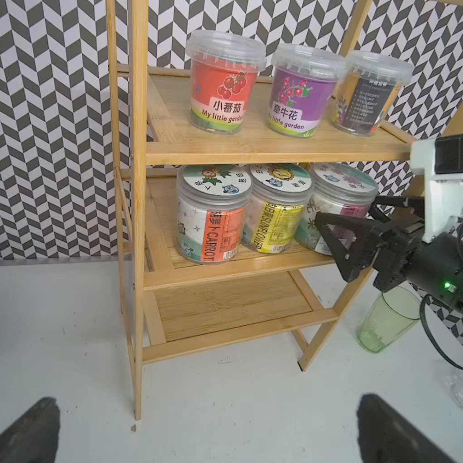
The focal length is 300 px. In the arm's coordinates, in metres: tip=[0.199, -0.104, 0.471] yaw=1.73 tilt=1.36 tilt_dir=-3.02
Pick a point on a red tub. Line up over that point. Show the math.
Red tub: pixel (222, 85)
Going straight down, the gripper lands: below the picture
Gap right in the picture ≈ 0.019 m
Gap up in the picture ≈ 0.220 m
Picture right, in the arm's axes = (cos(yaw), sin(yaw)) = (cos(1.73), sin(1.73)) = (-0.159, 0.987)
Picture up, in the arm's axes = (-sin(yaw), cos(yaw)) = (-0.987, -0.159)
Move = gap right × picture right + gap up × picture up = 0.019 × (-0.159, 0.987) + 0.220 × (-0.987, -0.159) = (-0.220, -0.016) m
Target = tip + move = (0.199, -0.104) + (-0.220, -0.016) = (-0.021, -0.120) m
Length of the move = √((-0.220)² + (-0.016)²) = 0.221 m
Lined up before the move (within 0.02 m)? 0.221 ≥ 0.02, so no
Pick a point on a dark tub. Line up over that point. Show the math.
Dark tub: pixel (365, 97)
Going straight down, the gripper lands: below the picture
Gap right in the picture ≈ 0.165 m
Gap up in the picture ≈ 0.266 m
Picture right, in the arm's axes = (cos(yaw), sin(yaw)) = (cos(1.73), sin(1.73)) = (-0.159, 0.987)
Picture up, in the arm's axes = (-sin(yaw), cos(yaw)) = (-0.987, -0.159)
Move = gap right × picture right + gap up × picture up = 0.165 × (-0.159, 0.987) + 0.266 × (-0.987, -0.159) = (-0.289, 0.121) m
Target = tip + move = (0.199, -0.104) + (-0.289, 0.121) = (-0.090, 0.017) m
Length of the move = √((-0.289)² + 0.121²) = 0.313 m
Lined up before the move (within 0.02 m)? 0.313 ≥ 0.02, so no
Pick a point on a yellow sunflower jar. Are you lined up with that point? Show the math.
Yellow sunflower jar: pixel (275, 212)
Going straight down, the gripper lands: below the picture
Gap right in the picture ≈ 0.107 m
Gap up in the picture ≈ 0.235 m
Picture right, in the arm's axes = (cos(yaw), sin(yaw)) = (cos(1.73), sin(1.73)) = (-0.159, 0.987)
Picture up, in the arm's axes = (-sin(yaw), cos(yaw)) = (-0.987, -0.159)
Move = gap right × picture right + gap up × picture up = 0.107 × (-0.159, 0.987) + 0.235 × (-0.987, -0.159) = (-0.249, 0.068) m
Target = tip + move = (0.199, -0.104) + (-0.249, 0.068) = (-0.050, -0.036) m
Length of the move = √((-0.249)² + 0.068²) = 0.258 m
Lined up (within 0.02 m)? 0.258 ≥ 0.02, so no
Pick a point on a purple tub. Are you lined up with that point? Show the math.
Purple tub: pixel (299, 94)
Going straight down, the gripper lands: below the picture
Gap right in the picture ≈ 0.090 m
Gap up in the picture ≈ 0.237 m
Picture right, in the arm's axes = (cos(yaw), sin(yaw)) = (cos(1.73), sin(1.73)) = (-0.159, 0.987)
Picture up, in the arm's axes = (-sin(yaw), cos(yaw)) = (-0.987, -0.159)
Move = gap right × picture right + gap up × picture up = 0.090 × (-0.159, 0.987) + 0.237 × (-0.987, -0.159) = (-0.248, 0.051) m
Target = tip + move = (0.199, -0.104) + (-0.248, 0.051) = (-0.049, -0.053) m
Length of the move = √((-0.248)² + 0.051²) = 0.253 m
Lined up (within 0.02 m)? 0.253 ≥ 0.02, so no
